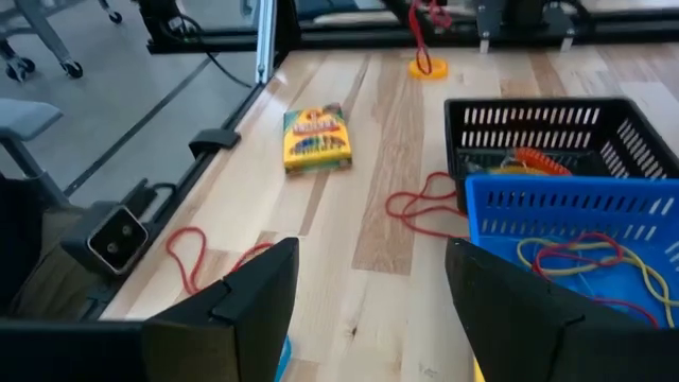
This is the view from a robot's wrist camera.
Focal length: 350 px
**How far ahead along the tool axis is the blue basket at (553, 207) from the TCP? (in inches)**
5.3 in

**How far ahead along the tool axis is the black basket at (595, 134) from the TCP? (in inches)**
8.6 in

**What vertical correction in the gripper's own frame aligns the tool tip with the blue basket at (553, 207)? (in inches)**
Down by 1.7 in

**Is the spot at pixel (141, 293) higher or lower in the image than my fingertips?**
Lower

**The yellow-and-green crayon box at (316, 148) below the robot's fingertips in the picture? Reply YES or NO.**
NO

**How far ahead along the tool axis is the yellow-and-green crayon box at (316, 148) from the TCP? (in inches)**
10.5 in

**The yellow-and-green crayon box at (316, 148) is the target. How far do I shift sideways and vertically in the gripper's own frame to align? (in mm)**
Left by 36 mm, down by 30 mm

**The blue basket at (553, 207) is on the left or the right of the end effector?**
Right

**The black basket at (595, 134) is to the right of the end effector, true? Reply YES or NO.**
YES

